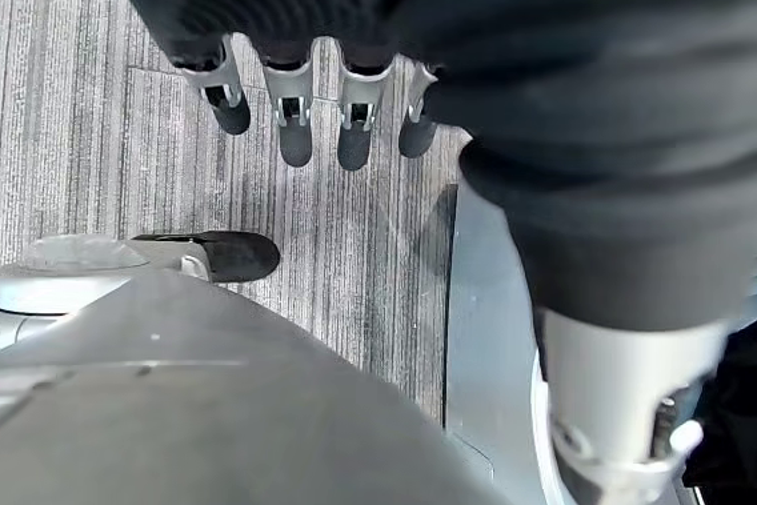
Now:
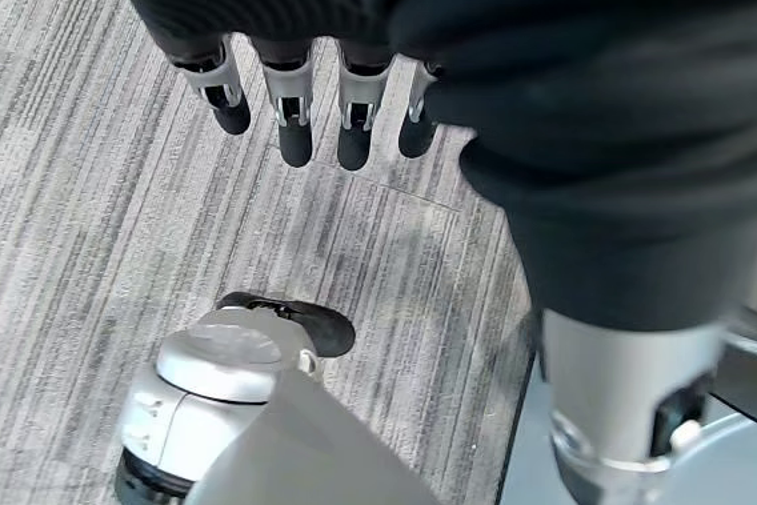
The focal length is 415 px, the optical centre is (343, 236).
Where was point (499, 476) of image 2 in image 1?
[442, 345]
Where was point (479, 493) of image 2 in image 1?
[428, 365]
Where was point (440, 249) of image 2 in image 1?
hidden
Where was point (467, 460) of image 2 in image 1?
[411, 339]
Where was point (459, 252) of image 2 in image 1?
hidden
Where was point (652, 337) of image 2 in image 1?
on the gripper
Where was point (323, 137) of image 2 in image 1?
hidden
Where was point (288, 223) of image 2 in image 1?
[178, 154]
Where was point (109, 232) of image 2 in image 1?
out of view
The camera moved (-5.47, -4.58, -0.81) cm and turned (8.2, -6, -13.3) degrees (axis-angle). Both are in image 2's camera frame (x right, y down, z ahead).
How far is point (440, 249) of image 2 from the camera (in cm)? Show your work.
Same point in image 1: hidden, so can't triangulate
Estimated depth: about 57.9 cm
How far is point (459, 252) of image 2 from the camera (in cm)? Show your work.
Same point in image 1: hidden, so can't triangulate
Estimated depth: about 58.4 cm
